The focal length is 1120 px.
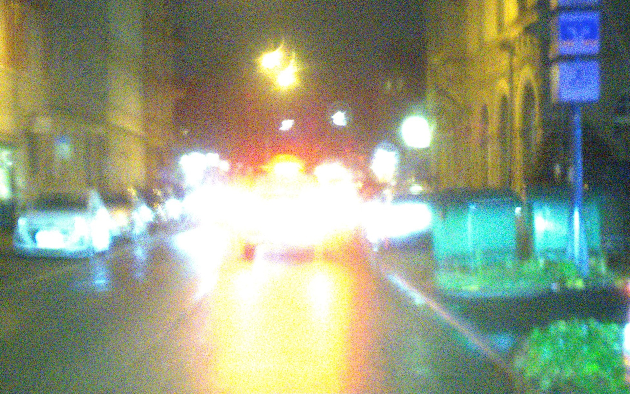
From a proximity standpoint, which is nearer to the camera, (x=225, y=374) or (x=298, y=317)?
(x=225, y=374)

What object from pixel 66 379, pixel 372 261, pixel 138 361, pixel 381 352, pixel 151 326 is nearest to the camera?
pixel 66 379

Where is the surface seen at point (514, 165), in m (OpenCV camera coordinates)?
(5.69, -0.78, 31.77)

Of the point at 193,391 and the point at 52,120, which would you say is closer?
the point at 193,391

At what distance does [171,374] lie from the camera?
889 cm

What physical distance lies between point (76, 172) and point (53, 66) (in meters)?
3.89

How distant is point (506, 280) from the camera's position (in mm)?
16473

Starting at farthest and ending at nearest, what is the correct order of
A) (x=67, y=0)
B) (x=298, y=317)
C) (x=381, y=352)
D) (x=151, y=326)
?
(x=67, y=0), (x=298, y=317), (x=151, y=326), (x=381, y=352)

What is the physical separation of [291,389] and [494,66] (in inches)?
1023

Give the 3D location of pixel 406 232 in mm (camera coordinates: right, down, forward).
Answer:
(2204, 936, 26577)

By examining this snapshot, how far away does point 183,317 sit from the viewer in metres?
13.2

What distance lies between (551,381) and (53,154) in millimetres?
34022

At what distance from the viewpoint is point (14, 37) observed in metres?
35.7

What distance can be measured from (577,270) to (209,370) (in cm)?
809

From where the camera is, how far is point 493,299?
50.0 ft

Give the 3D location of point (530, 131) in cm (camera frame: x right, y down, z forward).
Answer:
(550, -155, 2844)

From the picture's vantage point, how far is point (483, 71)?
3582 centimetres

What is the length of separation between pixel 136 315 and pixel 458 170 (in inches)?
1173

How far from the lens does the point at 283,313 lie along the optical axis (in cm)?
1329

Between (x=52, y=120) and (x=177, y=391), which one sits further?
(x=52, y=120)

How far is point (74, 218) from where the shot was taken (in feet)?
80.5

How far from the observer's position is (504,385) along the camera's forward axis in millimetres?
8786

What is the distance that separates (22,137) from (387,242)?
50.1 feet
